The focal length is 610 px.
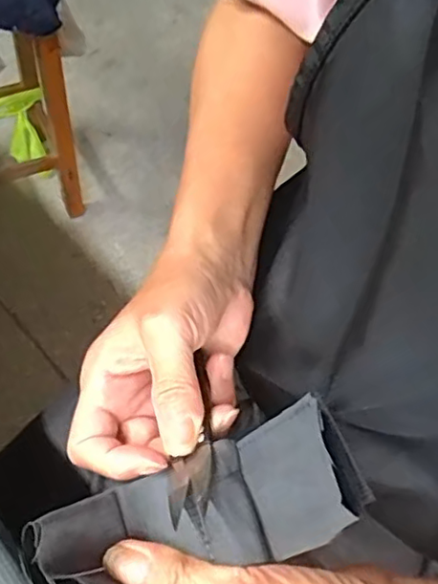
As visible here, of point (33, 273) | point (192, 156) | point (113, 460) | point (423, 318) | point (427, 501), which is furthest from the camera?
point (33, 273)

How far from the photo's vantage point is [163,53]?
5.544 ft

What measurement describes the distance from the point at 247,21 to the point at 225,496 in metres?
0.265

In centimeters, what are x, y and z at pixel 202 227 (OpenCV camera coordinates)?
(-1.1, -3.1, 30.0)

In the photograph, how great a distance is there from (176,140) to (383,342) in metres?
1.410

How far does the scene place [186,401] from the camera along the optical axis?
0.244 m

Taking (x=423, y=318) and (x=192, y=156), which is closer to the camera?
(x=423, y=318)

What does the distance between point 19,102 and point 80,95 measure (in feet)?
0.812

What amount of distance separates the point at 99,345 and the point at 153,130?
1.391 meters

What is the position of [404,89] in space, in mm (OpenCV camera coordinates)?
(56, -64, 213)

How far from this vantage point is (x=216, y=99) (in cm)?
34.6

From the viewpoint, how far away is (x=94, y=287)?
51.96 inches

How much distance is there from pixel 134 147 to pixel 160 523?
4.581ft

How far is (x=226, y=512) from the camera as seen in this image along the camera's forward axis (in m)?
0.222

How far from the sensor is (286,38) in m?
0.354

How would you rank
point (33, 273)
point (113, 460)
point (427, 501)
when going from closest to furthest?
point (113, 460), point (427, 501), point (33, 273)

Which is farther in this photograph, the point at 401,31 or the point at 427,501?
the point at 427,501

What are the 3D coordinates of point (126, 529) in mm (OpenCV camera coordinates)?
(-36, 91, 228)

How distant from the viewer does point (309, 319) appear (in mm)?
274

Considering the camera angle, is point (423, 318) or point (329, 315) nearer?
point (423, 318)

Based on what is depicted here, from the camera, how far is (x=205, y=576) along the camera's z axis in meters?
0.209

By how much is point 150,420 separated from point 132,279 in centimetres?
108.9

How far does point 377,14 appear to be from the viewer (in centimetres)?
21.6
